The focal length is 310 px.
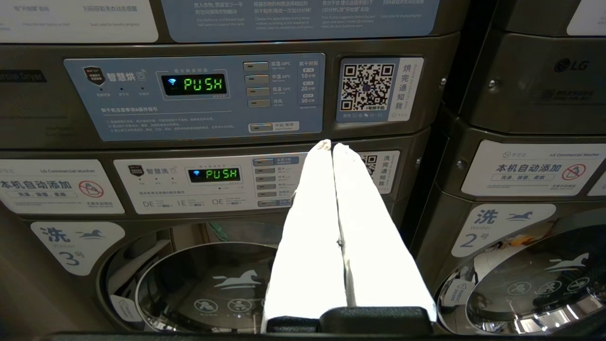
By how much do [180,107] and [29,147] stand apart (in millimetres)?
221

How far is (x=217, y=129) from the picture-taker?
392mm

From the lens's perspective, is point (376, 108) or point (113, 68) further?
point (376, 108)

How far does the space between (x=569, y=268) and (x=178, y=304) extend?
886 millimetres

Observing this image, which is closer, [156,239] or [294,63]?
[294,63]

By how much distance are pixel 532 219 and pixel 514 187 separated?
0.336ft

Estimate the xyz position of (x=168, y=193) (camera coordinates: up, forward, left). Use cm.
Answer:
(-2.9, 45.7, 19.9)

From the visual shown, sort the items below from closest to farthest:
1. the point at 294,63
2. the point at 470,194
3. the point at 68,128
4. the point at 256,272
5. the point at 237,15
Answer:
the point at 237,15 < the point at 294,63 < the point at 68,128 < the point at 470,194 < the point at 256,272

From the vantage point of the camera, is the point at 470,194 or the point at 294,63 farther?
the point at 470,194

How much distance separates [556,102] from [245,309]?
697 millimetres

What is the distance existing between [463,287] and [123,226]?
0.703 metres

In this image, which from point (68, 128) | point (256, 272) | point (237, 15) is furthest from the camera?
point (256, 272)

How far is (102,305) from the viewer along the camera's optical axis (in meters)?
0.663

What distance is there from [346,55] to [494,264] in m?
0.563

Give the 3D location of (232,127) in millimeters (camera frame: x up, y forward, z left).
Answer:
(58, 393, 89)

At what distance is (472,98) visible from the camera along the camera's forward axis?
444 millimetres

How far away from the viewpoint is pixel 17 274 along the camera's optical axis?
57.8cm

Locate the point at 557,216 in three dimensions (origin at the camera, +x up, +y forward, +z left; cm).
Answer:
(-7.7, 55.1, -45.7)

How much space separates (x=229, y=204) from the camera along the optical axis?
47.8 centimetres

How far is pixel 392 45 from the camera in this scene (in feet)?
1.159

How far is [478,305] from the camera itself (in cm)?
76.0

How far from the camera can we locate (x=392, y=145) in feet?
1.462

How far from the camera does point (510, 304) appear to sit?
2.540 ft
